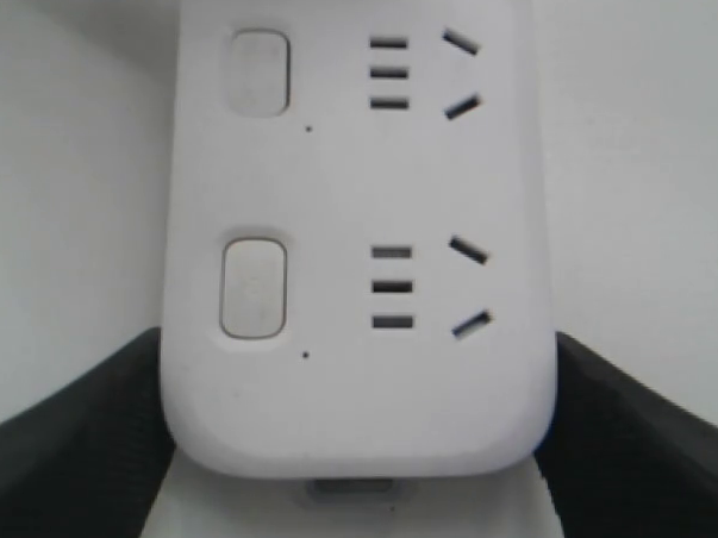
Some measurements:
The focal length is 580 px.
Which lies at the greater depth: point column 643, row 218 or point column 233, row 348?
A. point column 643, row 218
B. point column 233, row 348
A

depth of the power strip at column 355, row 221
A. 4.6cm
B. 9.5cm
B

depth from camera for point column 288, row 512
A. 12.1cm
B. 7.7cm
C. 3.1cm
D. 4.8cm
A

